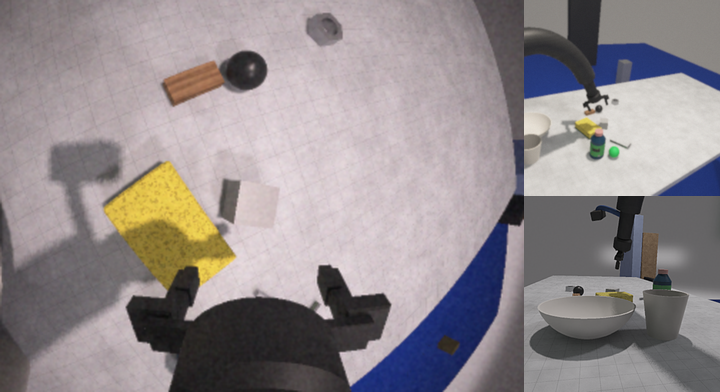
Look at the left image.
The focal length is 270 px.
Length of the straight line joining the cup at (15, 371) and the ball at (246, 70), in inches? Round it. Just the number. 14
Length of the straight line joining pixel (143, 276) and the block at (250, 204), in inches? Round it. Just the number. 5
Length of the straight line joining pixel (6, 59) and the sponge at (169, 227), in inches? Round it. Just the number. 10
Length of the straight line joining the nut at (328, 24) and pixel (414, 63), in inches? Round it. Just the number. 8
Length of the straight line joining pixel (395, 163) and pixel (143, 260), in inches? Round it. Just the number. 14
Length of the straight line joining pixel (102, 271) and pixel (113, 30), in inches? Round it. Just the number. 9
